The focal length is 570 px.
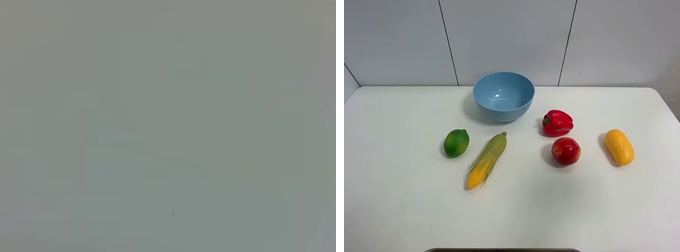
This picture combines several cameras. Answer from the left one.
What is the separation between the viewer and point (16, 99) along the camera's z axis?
0.371 meters

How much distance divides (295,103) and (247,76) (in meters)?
0.037

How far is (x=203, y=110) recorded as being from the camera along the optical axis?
14.84 inches

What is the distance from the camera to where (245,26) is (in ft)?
1.341

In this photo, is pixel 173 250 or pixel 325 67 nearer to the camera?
pixel 173 250

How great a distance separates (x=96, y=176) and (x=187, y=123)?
0.224ft

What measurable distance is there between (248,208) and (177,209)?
43 mm

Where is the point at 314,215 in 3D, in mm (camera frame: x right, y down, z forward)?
(89, 54, 349)

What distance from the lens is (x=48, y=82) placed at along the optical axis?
0.378m

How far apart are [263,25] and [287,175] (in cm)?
11.5

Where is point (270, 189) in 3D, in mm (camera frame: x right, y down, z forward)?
(63, 39, 356)

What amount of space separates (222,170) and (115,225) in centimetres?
7.5

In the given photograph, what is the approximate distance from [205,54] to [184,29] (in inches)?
0.95

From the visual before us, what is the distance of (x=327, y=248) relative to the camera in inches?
13.39

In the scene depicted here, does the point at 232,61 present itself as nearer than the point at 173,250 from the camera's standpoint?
No

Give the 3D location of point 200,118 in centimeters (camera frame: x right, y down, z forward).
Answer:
(2.2, -0.5, 37.4)

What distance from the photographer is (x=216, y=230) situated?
0.342 metres

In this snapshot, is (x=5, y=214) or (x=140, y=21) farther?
(x=140, y=21)

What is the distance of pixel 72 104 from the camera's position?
1.223ft

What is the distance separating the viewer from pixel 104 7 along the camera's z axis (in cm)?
40.8

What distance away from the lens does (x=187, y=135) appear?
368mm
